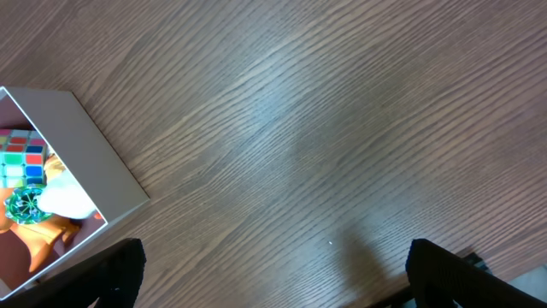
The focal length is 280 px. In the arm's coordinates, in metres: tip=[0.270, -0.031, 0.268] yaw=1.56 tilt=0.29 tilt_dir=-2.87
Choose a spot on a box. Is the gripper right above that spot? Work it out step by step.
Box: pixel (46, 110)
Going straight down, the gripper lands at: (289, 146)
Offset right in the image ≈ -0.292 m
Offset up in the image ≈ 0.046 m
Image right, in the arm's axes = (cos(yaw), sin(yaw)) = (cos(1.56), sin(1.56)) = (0.011, 1.000)
Image up, in the arm's axes = (-sin(yaw), cos(yaw)) = (-1.000, 0.011)
Move = offset right · image right + offset up · image up = -0.292 · (0.011, 1.000) + 0.046 · (-1.000, 0.011) = (-0.049, -0.291) m
Target = tip + move = (0.270, -0.031) + (-0.049, -0.291) = (0.221, -0.322) m
Distance to move = √((-0.049)² + (-0.291)²) = 0.295 m
Lined up (within 0.02 m)? 0.295 ≥ 0.02, so no
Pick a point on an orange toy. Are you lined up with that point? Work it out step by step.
Orange toy: pixel (40, 234)
Going straight down, the gripper lands at: (289, 146)
Offset right in the image ≈ -0.330 m
Offset up in the image ≈ -0.119 m
Image right, in the arm's axes = (cos(yaw), sin(yaw)) = (cos(1.56), sin(1.56)) = (0.011, 1.000)
Image up, in the arm's axes = (-sin(yaw), cos(yaw)) = (-1.000, 0.011)
Move = offset right · image right + offset up · image up = -0.330 · (0.011, 1.000) + (-0.119) · (-1.000, 0.011) = (0.115, -0.331) m
Target = tip + move = (0.270, -0.031) + (0.115, -0.331) = (0.385, -0.362) m
Distance to move = √(0.115² + (-0.331)²) = 0.350 m
Lined up (within 0.02 m)? 0.350 ≥ 0.02, so no
